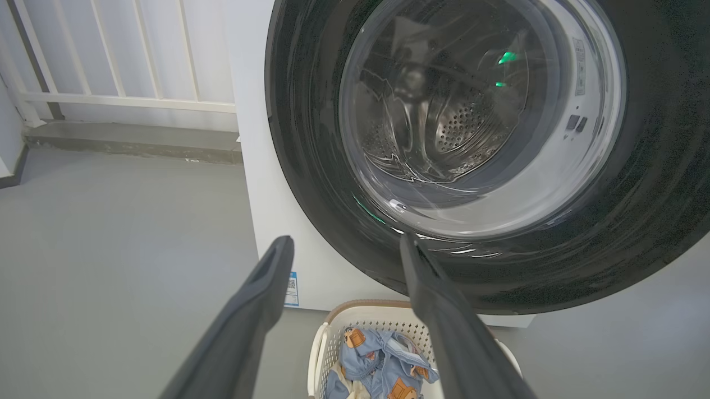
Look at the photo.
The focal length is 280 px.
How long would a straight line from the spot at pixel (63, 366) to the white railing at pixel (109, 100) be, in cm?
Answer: ~101.5cm
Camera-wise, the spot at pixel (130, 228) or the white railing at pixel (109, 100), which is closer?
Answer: That would be the spot at pixel (130, 228).
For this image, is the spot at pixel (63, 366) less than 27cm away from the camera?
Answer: no
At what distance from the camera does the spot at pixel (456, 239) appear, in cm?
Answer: Depth: 43.4cm.
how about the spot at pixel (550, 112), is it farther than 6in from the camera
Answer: yes
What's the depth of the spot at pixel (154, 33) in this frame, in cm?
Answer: 94.6cm.
